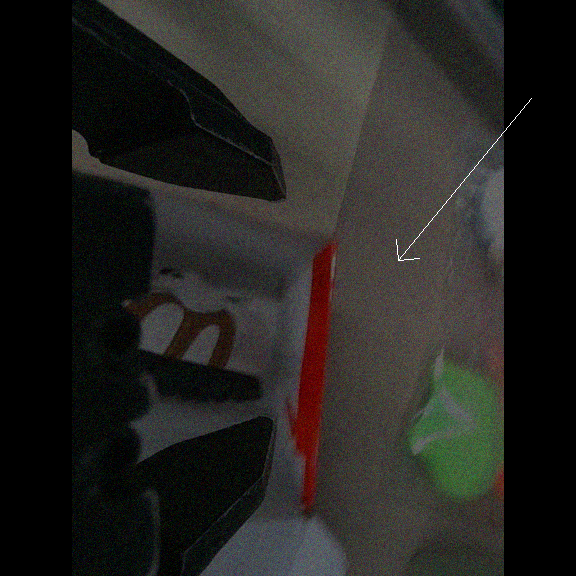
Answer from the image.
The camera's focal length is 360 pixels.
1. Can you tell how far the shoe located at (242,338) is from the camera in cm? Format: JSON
{"answer_cm": 21.1}
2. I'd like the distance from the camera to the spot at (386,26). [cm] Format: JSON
{"answer_cm": 36.3}
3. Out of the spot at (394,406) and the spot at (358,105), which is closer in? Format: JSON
{"answer": "spot at (394,406)"}
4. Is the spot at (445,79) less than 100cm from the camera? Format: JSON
{"answer": true}
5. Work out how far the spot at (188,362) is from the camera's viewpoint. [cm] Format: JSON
{"answer_cm": 18.6}
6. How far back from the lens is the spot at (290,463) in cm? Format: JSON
{"answer_cm": 17.2}
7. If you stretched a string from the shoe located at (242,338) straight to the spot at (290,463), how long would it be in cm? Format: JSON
{"answer_cm": 7.2}
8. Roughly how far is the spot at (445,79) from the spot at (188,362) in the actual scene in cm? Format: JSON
{"answer_cm": 40.0}
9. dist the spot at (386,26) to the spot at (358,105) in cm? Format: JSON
{"answer_cm": 10.7}
